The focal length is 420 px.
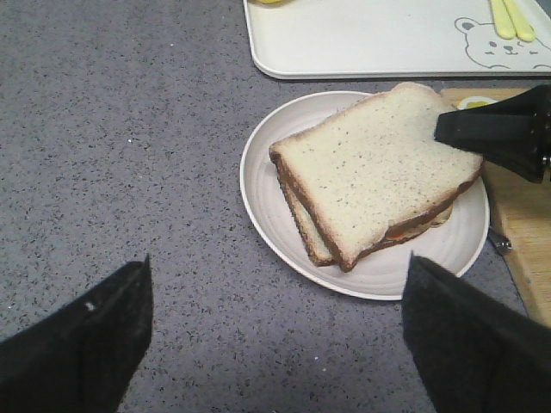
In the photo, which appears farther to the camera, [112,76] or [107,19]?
[107,19]

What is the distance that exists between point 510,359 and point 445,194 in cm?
25.2

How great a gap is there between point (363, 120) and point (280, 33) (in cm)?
19.5

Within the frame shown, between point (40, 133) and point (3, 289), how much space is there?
138mm

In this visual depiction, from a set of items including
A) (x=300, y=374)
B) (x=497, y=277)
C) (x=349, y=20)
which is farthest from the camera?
(x=349, y=20)

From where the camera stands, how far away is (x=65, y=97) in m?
0.39

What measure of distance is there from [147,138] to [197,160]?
0.164 feet

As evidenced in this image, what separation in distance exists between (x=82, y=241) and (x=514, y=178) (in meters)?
0.35

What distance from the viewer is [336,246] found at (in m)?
0.29

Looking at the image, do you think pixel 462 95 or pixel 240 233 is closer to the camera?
pixel 240 233

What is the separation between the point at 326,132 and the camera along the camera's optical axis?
1.078ft

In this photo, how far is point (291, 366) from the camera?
0.28m

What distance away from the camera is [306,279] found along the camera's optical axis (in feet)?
1.03

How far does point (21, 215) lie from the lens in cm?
31.7

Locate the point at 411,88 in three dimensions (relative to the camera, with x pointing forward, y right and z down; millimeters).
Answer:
(346, 110, -81)

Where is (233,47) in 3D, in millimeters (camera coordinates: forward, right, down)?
(452, -45, -149)

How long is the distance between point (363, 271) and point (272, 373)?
9.9 cm

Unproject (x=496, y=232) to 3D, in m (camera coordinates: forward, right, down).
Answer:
(0.343, 0.177, 0.037)

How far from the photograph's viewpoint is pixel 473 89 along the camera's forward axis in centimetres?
43.1

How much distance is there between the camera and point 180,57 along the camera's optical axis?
0.43 meters

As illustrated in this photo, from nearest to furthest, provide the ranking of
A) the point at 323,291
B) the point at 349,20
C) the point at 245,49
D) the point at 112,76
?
the point at 323,291
the point at 112,76
the point at 245,49
the point at 349,20

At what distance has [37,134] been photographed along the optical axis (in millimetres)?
360

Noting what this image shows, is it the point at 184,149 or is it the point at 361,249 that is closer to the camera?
the point at 361,249
